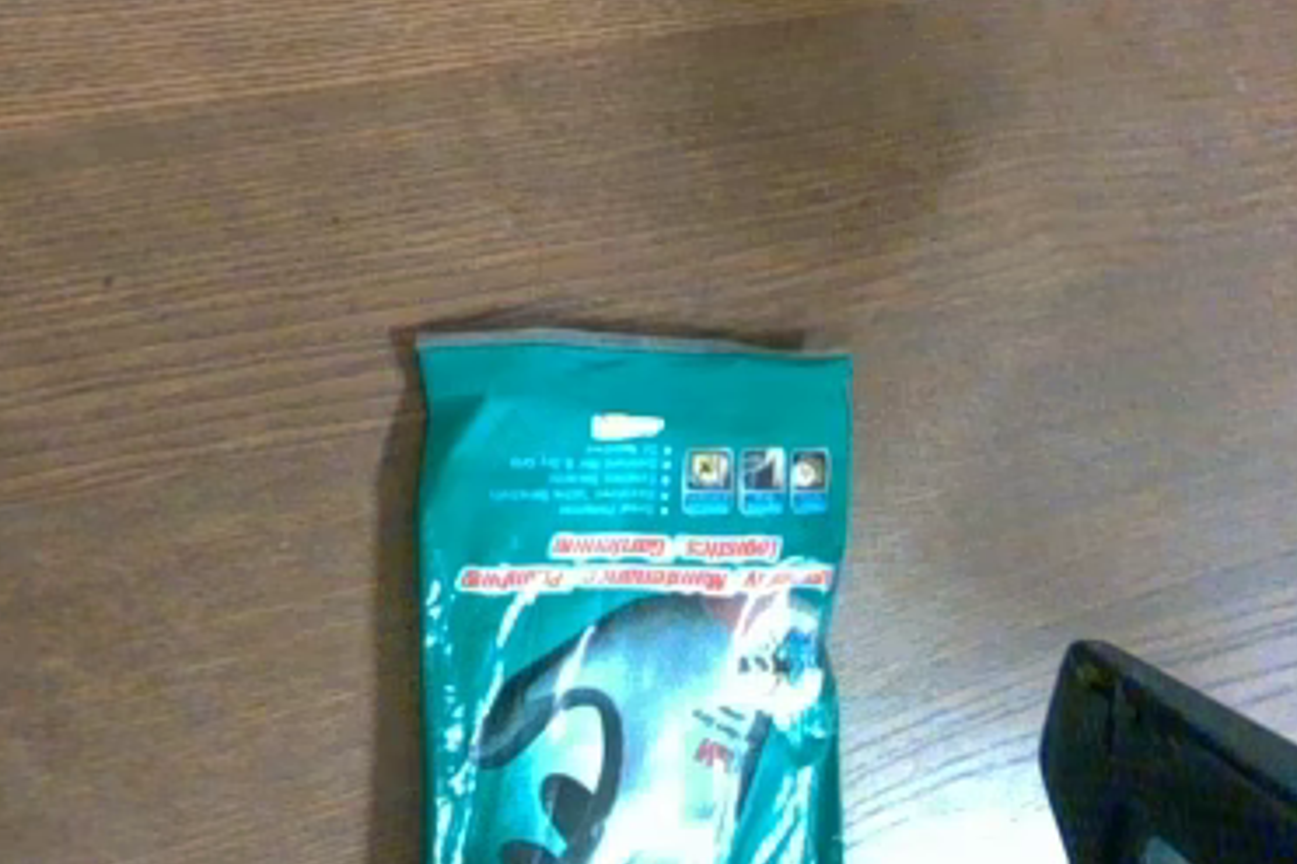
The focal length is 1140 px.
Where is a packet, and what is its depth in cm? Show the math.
Location: (634, 463)
Endpoints: (424, 636), (823, 636)
Apparent size = 823 − 424 = 399 px
True size ≈ 12.4 cm
Depth = focal length × true size / apparent size = 1140 × 12.4 / 399 = 35.4 cm
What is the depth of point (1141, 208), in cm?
41.1
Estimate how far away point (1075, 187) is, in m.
0.405
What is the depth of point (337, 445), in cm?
33.8
